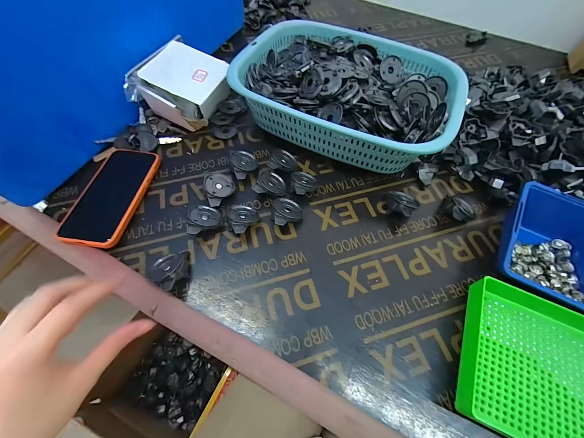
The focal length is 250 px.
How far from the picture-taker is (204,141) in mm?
444

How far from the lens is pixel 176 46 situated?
0.453 metres

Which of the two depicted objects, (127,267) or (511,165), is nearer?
(127,267)

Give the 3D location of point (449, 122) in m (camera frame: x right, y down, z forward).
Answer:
(0.213, -0.131, 0.345)

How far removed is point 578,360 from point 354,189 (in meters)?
0.323

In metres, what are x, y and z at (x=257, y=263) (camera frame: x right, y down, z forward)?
(-0.045, 0.059, 0.337)

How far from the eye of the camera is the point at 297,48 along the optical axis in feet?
1.488

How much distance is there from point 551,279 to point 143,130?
0.618m

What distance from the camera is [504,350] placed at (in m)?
0.284

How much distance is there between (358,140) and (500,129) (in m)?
0.249

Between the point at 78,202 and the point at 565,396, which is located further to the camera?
the point at 78,202

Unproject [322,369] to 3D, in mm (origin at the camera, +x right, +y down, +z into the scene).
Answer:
(33, 166, 280)

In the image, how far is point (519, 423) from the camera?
0.252m

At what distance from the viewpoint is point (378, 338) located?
29.7 centimetres

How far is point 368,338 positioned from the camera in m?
0.297

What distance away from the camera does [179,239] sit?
0.353m

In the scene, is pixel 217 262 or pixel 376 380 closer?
pixel 376 380

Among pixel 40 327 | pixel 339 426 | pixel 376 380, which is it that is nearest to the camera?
pixel 40 327

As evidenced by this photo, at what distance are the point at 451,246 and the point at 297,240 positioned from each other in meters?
0.217

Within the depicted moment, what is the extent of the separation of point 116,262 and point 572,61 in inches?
39.19

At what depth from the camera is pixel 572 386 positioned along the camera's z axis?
26.8 cm

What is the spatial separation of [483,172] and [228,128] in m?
0.436

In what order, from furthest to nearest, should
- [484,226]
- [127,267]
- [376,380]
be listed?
1. [484,226]
2. [127,267]
3. [376,380]
